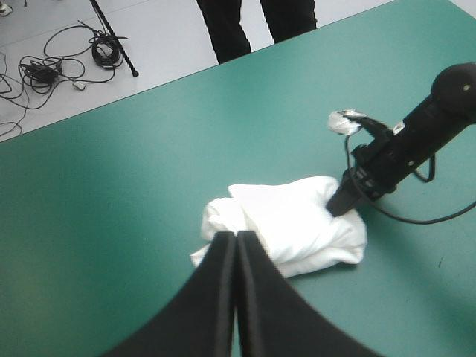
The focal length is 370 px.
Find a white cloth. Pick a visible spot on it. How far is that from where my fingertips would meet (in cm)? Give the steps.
Where the fingertips would meet: pixel (240, 256), depth ≈ 12.0 cm
White cloth: pixel (301, 237), depth ≈ 47.0 cm
Ahead = object depth − fingertip depth = 47.0 − 12.0 = 35.0 cm
Right of the fingertips ≈ 8.3 cm
Down from the fingertips ≈ 6.8 cm
Total distance = √(ahead² + right² + down²) = √(35.0² + 8.3² + 6.8²) = 36.6 cm
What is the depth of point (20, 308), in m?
0.50
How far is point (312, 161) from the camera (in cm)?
60.6
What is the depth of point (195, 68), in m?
1.93
